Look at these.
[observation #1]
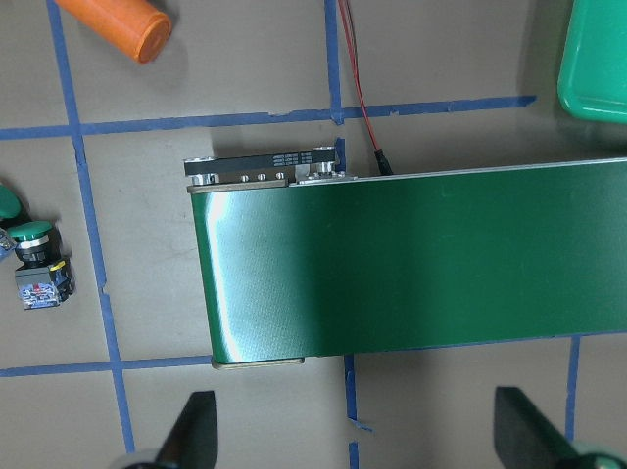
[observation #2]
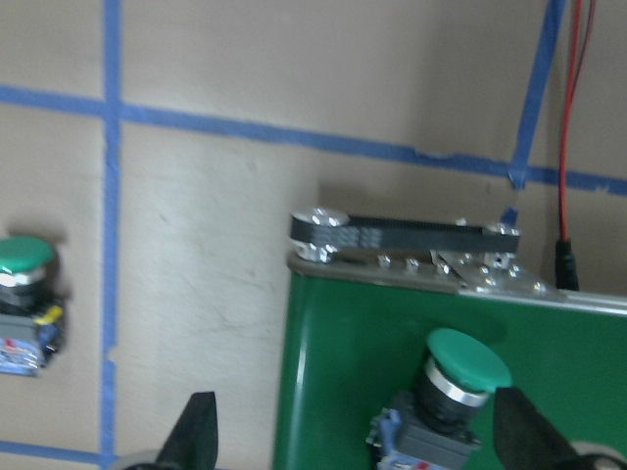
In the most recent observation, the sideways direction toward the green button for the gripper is right.
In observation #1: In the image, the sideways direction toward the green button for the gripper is left.
